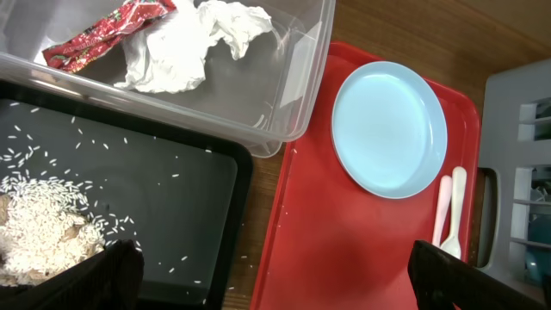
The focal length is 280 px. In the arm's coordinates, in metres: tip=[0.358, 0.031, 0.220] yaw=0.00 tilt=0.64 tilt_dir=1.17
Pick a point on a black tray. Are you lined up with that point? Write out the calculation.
Black tray: at (184, 211)
Where the gripper would land if lowered straight down: (218, 210)
Error right in the picture: about -0.036 m
Error up in the picture: about 0.000 m
Picture right, in the arm's axes = (cos(yaw), sin(yaw)) = (cos(0.00), sin(0.00)) = (1.000, 0.000)
Picture up, in the arm's axes = (-sin(yaw), cos(yaw)) = (0.000, 1.000)
Move = error right * picture right + error up * picture up = -0.036 * (1.000, 0.000) + 0.000 * (0.000, 1.000) = (-0.036, 0.000) m
New position = tip + move = (0.358, 0.031) + (-0.036, 0.000) = (0.322, 0.031) m
Length of the move = sqrt((-0.036)^2 + 0.000^2) = 0.036 m
Lined up (within 0.02 m)? 0.036 >= 0.02, so no
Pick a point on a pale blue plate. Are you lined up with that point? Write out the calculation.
Pale blue plate: at (389, 130)
Where the gripper would land if lowered straight down: (218, 210)
Error right in the picture: about 0.232 m
Error up in the picture: about 0.107 m
Picture right, in the arm's axes = (cos(yaw), sin(yaw)) = (cos(0.00), sin(0.00)) = (1.000, 0.000)
Picture up, in the arm's axes = (-sin(yaw), cos(yaw)) = (0.000, 1.000)
Move = error right * picture right + error up * picture up = 0.232 * (1.000, 0.000) + 0.107 * (0.000, 1.000) = (0.232, 0.107) m
New position = tip + move = (0.358, 0.031) + (0.232, 0.107) = (0.590, 0.138) m
Length of the move = sqrt(0.232^2 + 0.107^2) = 0.255 m
Lined up (within 0.02 m)? 0.255 >= 0.02, so no
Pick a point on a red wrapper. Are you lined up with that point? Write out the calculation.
Red wrapper: at (67, 56)
Where the gripper would land if lowered straight down: (218, 210)
Error right in the picture: about -0.149 m
Error up in the picture: about 0.149 m
Picture right, in the arm's axes = (cos(yaw), sin(yaw)) = (cos(0.00), sin(0.00)) = (1.000, 0.000)
Picture up, in the arm's axes = (-sin(yaw), cos(yaw)) = (0.000, 1.000)
Move = error right * picture right + error up * picture up = -0.149 * (1.000, 0.000) + 0.149 * (0.000, 1.000) = (-0.149, 0.149) m
New position = tip + move = (0.358, 0.031) + (-0.149, 0.149) = (0.209, 0.180) m
Length of the move = sqrt((-0.149)^2 + 0.149^2) = 0.211 m
Lined up (within 0.02 m)? 0.211 >= 0.02, so no
